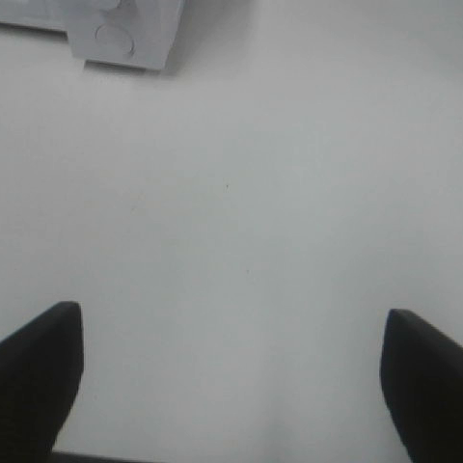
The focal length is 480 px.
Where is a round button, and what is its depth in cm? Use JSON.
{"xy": [113, 38], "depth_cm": 45.2}
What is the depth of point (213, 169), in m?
0.449
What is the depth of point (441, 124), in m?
0.496
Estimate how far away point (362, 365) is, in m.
0.362
